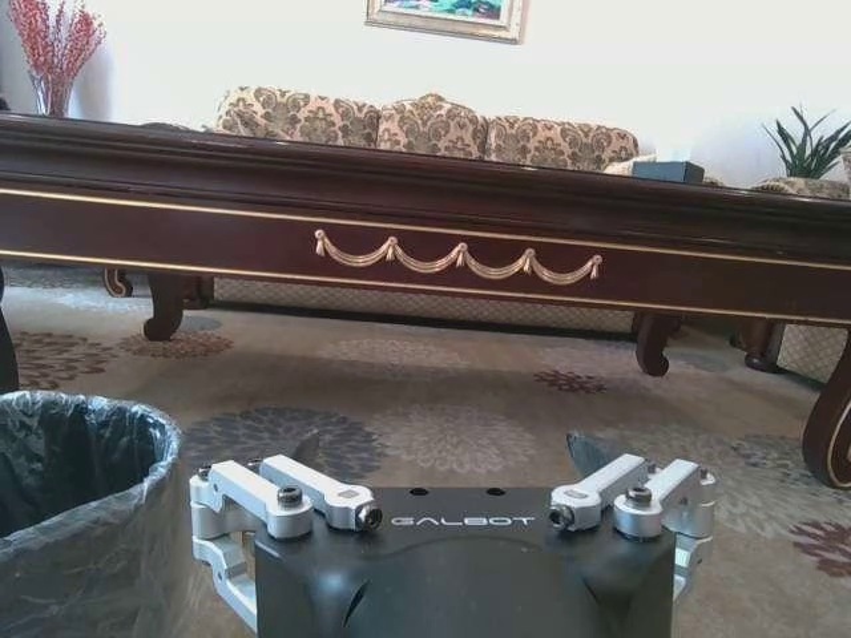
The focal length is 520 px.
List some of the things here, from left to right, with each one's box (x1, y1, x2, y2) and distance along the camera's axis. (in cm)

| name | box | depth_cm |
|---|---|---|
| trash can | [0, 392, 193, 638] | 25.7 |
| dark wooden coffee table | [0, 114, 851, 488] | 77.3 |
| red flower branch | [9, 0, 105, 116] | 243.8 |
| glass vase | [31, 74, 72, 117] | 243.7 |
| floral patterned sofa | [211, 86, 638, 334] | 247.2 |
| dark box | [633, 161, 705, 183] | 112.0 |
| green potted plant | [757, 108, 851, 198] | 265.9 |

